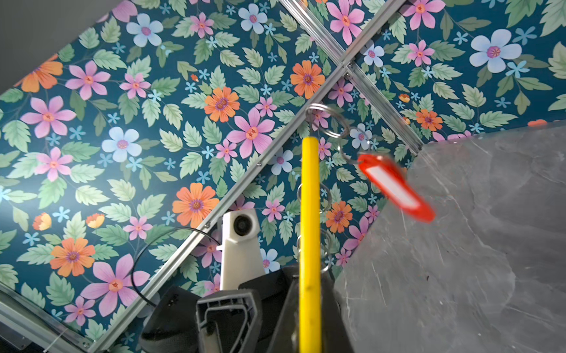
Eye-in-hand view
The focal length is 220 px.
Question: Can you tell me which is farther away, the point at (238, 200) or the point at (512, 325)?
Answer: the point at (238, 200)

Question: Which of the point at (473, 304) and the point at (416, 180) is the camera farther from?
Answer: the point at (416, 180)

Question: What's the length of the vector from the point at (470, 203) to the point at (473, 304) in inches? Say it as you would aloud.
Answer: eight inches

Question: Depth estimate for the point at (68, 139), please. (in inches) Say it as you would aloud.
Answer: twenty-four inches

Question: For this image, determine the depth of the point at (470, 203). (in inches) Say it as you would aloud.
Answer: seventeen inches

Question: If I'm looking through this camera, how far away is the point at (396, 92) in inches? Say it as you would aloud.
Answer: twenty-six inches

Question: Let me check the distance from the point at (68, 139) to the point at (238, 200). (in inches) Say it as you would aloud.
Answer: seventeen inches

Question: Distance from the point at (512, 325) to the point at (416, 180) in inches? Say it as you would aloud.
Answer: sixteen inches

